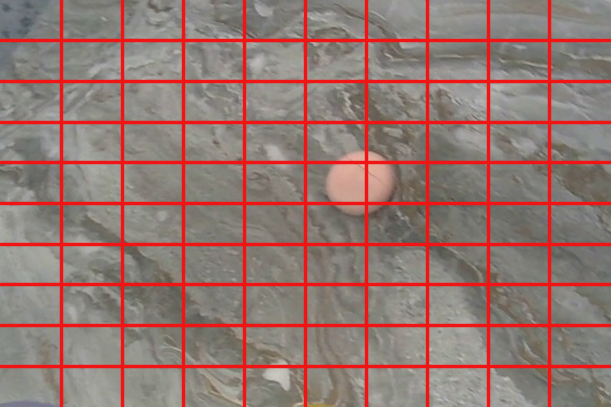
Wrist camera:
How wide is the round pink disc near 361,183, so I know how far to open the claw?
The width across the round pink disc near 361,183 works out to 51 mm.

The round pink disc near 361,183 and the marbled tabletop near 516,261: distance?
Going straight from the round pink disc near 361,183 to the marbled tabletop near 516,261 covers 115 mm.

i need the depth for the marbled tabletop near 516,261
The marbled tabletop near 516,261 appears at a camera distance of 306 mm.

